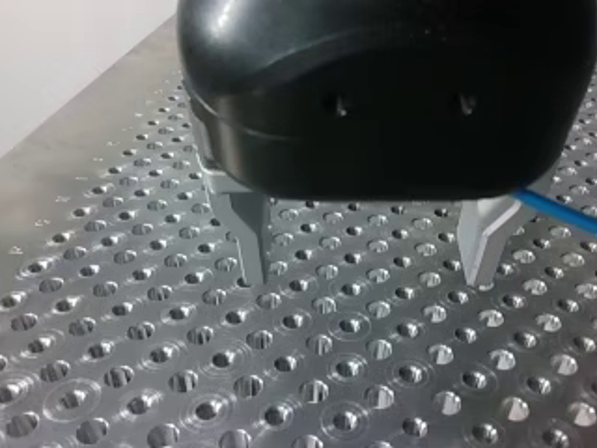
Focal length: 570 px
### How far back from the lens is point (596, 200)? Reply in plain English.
The z-distance from the camera to point (596, 200) is 0.268 m.

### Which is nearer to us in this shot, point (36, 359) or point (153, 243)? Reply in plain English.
Comparing point (36, 359) with point (153, 243), the nearer to the camera is point (36, 359).

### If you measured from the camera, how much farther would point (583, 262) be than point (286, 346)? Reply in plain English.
The depth of point (583, 262) minus the depth of point (286, 346) comes out to 0.040 m.

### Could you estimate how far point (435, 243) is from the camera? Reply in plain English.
From the lens, point (435, 243) is about 0.238 m away.

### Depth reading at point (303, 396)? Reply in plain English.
Point (303, 396) sits 0.171 m from the camera.

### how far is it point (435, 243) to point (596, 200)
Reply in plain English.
Point (596, 200) lies at a distance from point (435, 243) of about 0.093 m.

